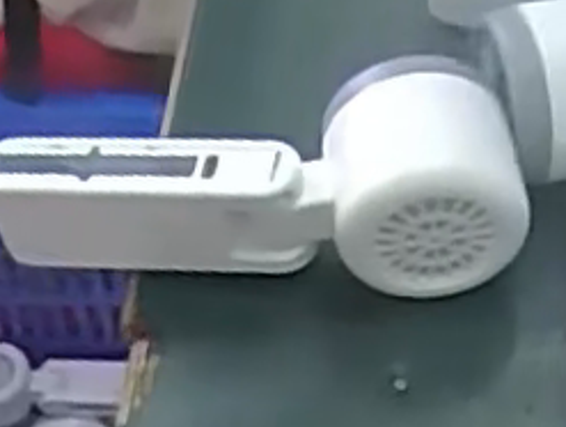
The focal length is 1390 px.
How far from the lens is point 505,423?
39.3 cm

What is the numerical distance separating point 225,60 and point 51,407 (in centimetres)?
40.0

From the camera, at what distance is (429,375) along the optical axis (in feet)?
1.344

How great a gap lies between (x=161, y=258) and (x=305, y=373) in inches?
2.29

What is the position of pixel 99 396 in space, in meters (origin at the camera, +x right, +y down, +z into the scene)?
(-0.150, 0.149, 1.161)

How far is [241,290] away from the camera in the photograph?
436 mm

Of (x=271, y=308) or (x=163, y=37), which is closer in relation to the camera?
(x=271, y=308)

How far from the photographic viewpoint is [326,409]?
413 mm

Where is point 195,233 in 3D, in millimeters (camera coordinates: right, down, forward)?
(-26, 6, 423)

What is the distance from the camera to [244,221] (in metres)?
0.419

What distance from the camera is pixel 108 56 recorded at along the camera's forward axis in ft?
3.112

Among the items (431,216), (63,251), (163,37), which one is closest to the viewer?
(431,216)

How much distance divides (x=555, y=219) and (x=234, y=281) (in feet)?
0.340

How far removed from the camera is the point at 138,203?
41.9cm

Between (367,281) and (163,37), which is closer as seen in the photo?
(367,281)

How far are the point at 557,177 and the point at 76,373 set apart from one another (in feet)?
2.546

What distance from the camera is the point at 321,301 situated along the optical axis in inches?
16.92

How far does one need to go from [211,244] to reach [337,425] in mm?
67

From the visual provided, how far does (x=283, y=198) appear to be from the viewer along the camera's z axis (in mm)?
408

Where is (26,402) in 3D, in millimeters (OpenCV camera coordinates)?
(-206, 152, 1139)

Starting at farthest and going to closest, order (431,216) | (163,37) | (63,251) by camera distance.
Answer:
(163,37) > (63,251) > (431,216)

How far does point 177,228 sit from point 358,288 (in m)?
0.058
